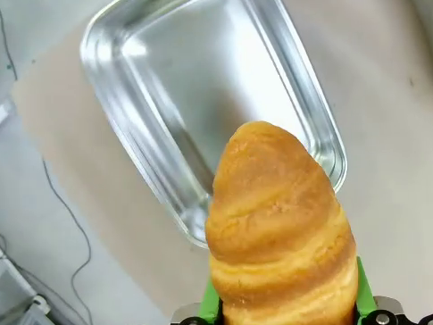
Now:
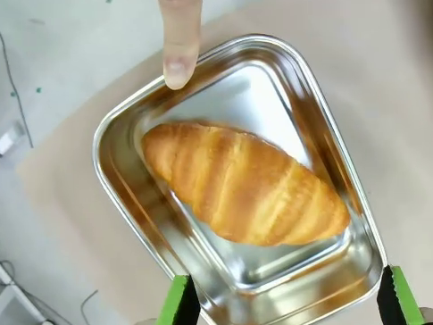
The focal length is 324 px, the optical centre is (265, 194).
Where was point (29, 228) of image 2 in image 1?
[22, 199]
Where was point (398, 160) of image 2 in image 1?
[361, 75]
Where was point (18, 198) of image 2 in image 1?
[11, 169]
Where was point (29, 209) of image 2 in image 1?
[22, 180]
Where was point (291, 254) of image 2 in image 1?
hidden
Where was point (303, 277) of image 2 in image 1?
hidden
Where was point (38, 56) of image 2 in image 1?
[35, 29]
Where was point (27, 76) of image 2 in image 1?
[23, 49]
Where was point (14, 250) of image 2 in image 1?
[6, 222]
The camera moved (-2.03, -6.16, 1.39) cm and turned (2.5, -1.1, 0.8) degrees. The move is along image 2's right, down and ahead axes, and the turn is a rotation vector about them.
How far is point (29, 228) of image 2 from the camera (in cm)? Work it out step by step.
In image 1: (22, 199)
Lens distortion: too large to triangulate
Estimated depth ≈ 117.4 cm
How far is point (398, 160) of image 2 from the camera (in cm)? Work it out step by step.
In image 1: (361, 75)
Lens distortion: too large to triangulate
Estimated depth ≈ 23.6 cm
